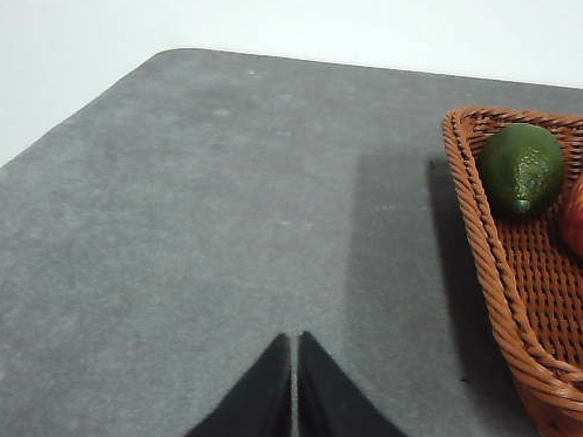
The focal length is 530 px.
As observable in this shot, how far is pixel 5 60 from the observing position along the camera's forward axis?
0.74 m

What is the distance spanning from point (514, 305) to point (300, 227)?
0.17 m

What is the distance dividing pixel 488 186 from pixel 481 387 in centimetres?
15.6

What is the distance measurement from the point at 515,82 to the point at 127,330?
0.60m

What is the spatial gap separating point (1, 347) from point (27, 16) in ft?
1.93

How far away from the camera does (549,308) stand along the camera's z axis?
0.30 m

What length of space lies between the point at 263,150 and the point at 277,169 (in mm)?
35

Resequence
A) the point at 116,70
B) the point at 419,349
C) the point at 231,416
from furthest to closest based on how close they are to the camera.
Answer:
the point at 116,70
the point at 419,349
the point at 231,416

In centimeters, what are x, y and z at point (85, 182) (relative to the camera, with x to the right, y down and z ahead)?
(-15.5, -2.7, 40.3)

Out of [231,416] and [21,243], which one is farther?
[21,243]

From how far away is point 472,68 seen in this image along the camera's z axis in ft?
2.25

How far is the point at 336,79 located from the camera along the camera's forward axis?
2.147 feet

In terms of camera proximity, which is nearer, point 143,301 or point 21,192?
point 143,301

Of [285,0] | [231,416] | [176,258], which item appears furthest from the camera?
[285,0]

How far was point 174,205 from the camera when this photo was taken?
15.10 inches

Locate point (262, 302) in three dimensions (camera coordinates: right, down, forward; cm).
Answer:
(-1.7, 4.8, 30.3)

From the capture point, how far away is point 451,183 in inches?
17.30

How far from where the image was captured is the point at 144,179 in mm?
412

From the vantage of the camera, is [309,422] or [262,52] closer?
[309,422]

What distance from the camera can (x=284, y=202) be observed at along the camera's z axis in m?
0.40

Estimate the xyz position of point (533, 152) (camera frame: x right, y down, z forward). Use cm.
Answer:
(16.2, -4.4, 35.9)

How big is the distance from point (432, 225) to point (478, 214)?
97 millimetres

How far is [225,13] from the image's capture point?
681 millimetres
